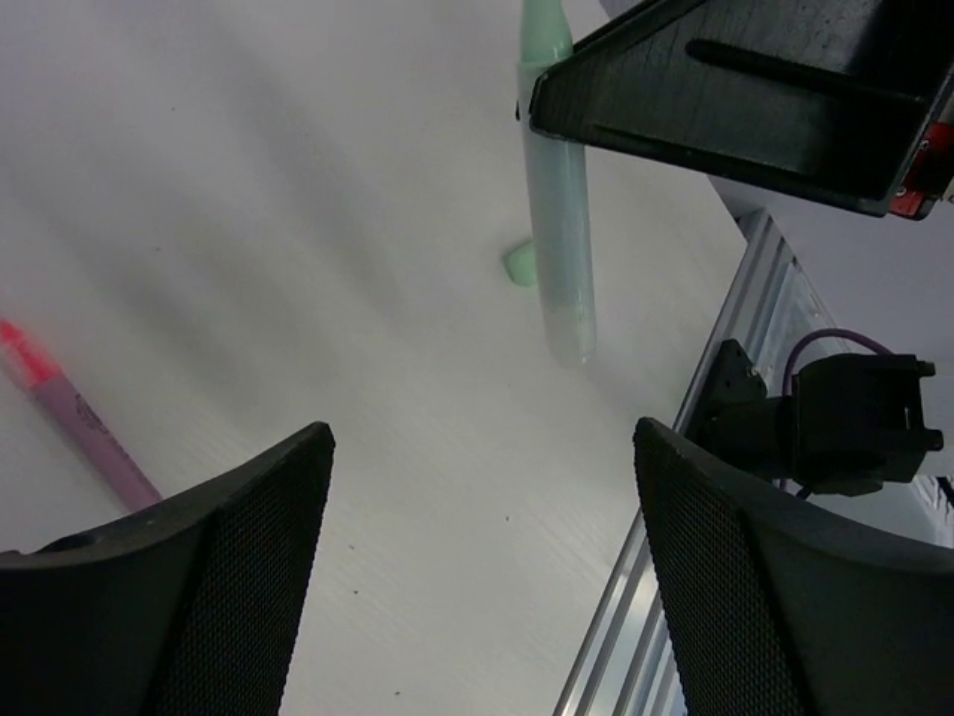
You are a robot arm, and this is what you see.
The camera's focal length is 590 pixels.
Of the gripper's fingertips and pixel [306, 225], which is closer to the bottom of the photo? the gripper's fingertips
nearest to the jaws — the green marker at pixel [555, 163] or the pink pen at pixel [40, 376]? the green marker
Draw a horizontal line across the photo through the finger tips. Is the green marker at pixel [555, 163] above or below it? above
